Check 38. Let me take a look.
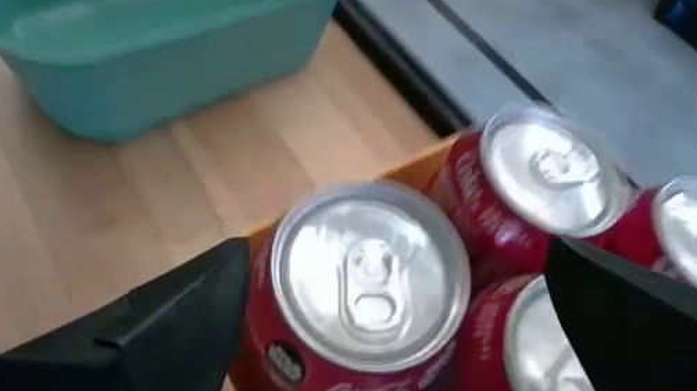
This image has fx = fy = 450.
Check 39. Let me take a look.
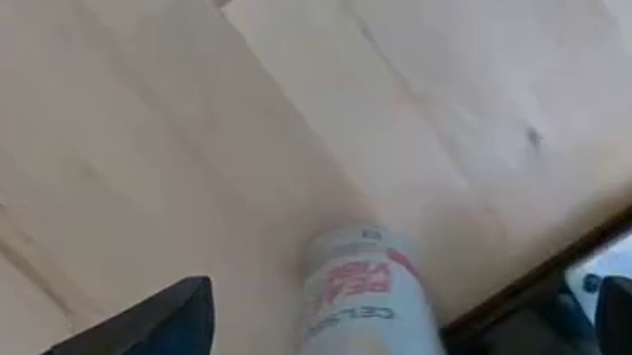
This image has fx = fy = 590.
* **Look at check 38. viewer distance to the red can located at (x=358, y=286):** 12.1 cm.
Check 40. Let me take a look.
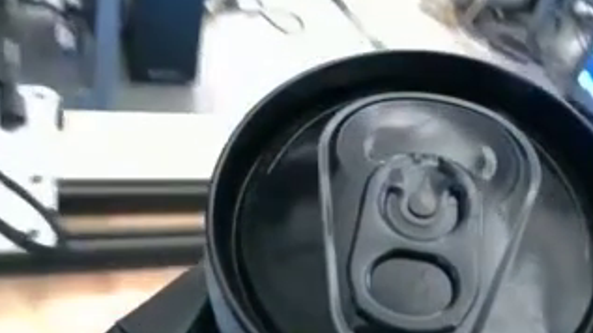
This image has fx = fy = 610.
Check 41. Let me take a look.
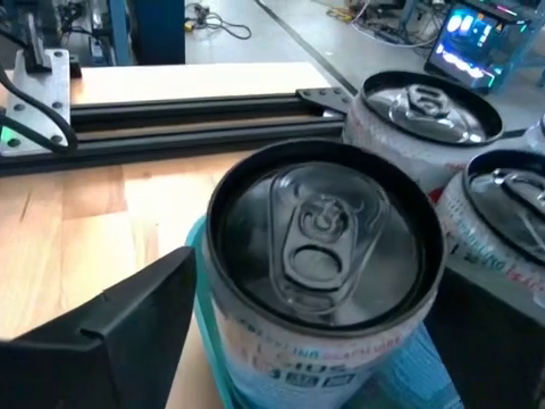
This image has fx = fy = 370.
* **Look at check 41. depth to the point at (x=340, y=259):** 8.5 cm.
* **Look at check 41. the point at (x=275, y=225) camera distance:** 9.0 cm.
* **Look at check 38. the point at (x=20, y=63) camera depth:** 20.3 cm.
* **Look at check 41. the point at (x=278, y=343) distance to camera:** 8.0 cm.
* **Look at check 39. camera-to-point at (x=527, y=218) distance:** 28.9 cm.
